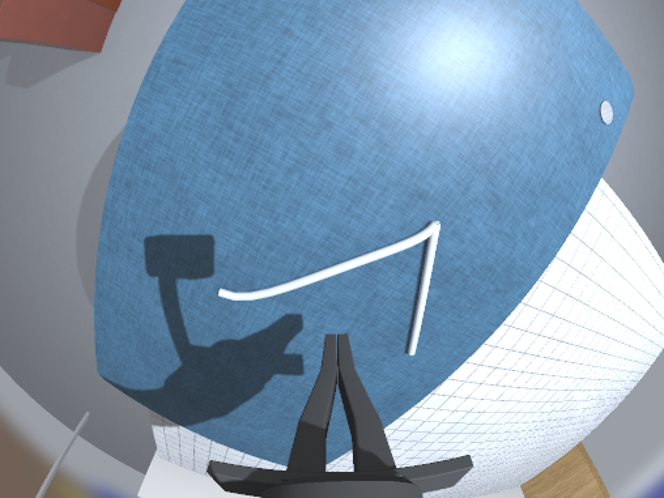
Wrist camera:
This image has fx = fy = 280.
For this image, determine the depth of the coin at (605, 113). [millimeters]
142 millimeters.
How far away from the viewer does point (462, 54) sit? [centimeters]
14.1 centimeters.
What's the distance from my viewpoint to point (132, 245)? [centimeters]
19.8 centimeters.
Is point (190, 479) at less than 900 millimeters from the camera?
Yes.
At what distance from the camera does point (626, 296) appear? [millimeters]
228 millimeters.
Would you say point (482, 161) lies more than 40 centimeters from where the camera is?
No.
